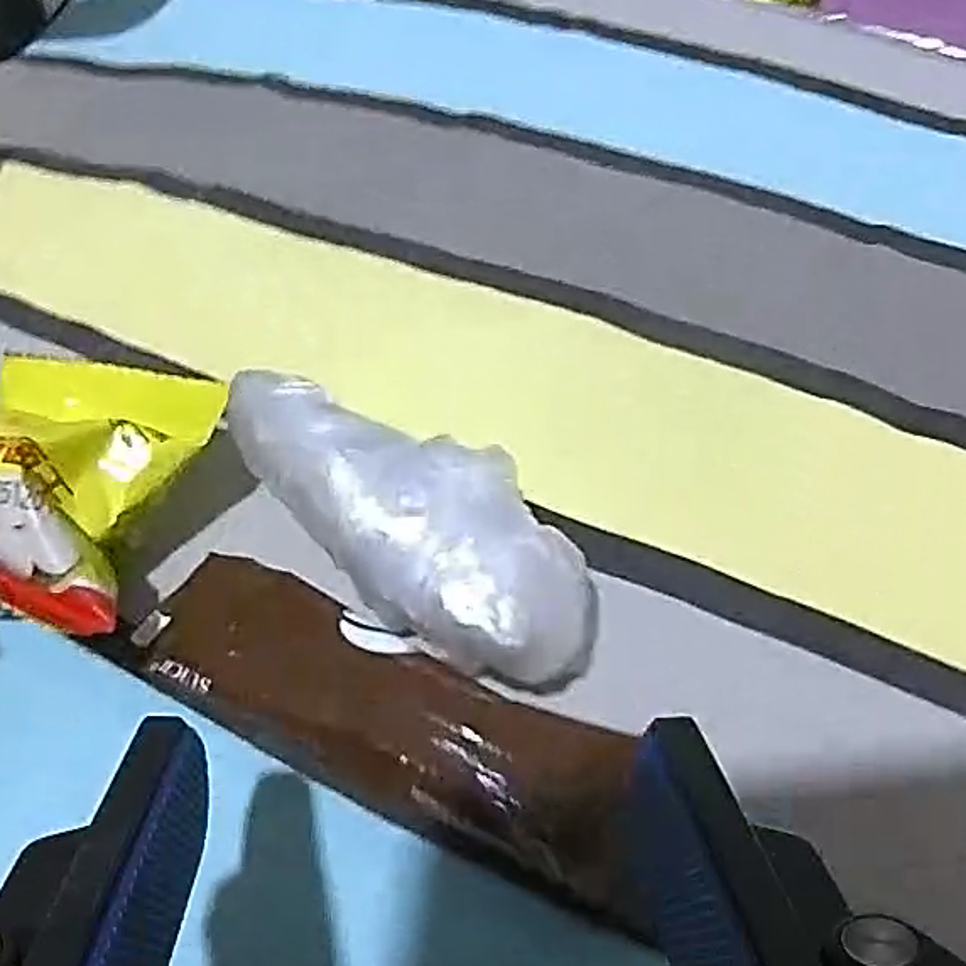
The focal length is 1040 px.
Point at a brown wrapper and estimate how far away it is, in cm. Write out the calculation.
Pixel: (419, 732)
Edge pixels: (366, 807), (435, 660)
Size in the image = √((435 - 366)² + (807 - 660)²) = 162 px
Actual size ≈ 2.4 cm
Depth = focal length · actual size / size in the image = 1040 · 2.4 / 162 = 15.4 cm
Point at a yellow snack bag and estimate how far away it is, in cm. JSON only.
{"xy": [65, 470], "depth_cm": 15.6}
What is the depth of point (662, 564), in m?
0.164
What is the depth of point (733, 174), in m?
0.223
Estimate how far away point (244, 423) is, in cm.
17.2
